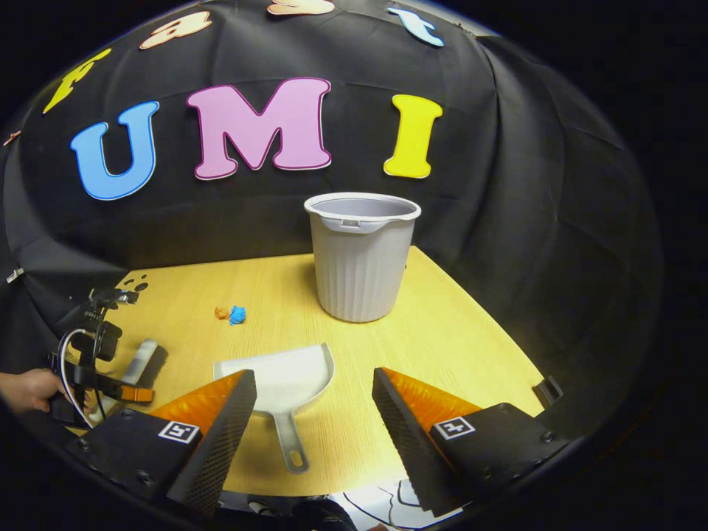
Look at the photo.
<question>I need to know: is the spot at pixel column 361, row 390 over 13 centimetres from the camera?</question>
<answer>Yep</answer>
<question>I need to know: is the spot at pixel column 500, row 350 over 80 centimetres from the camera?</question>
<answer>Nope</answer>
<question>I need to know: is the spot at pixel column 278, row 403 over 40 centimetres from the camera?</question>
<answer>Nope</answer>
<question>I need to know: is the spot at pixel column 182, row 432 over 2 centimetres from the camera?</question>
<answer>Yep</answer>
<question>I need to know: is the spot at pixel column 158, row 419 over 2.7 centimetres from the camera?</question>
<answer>Yep</answer>
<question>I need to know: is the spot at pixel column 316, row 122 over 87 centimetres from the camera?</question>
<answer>Nope</answer>
